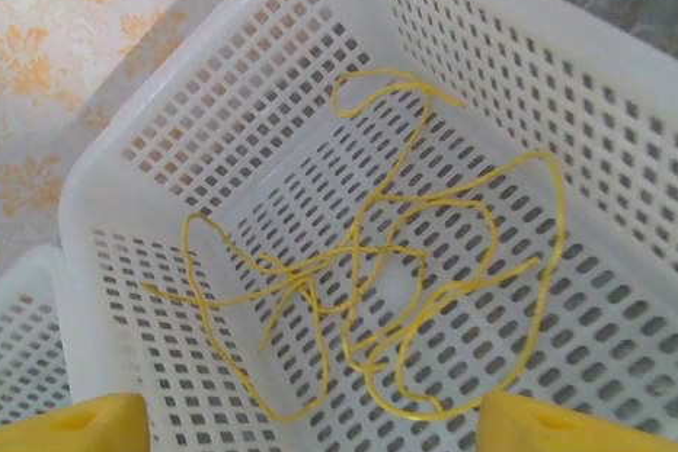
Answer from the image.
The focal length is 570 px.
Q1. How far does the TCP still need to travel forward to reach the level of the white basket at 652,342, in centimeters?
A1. 11.9 centimeters

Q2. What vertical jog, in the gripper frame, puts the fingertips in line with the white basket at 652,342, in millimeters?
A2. 82 millimeters down

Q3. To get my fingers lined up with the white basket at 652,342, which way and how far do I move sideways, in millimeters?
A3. 142 millimeters to the right

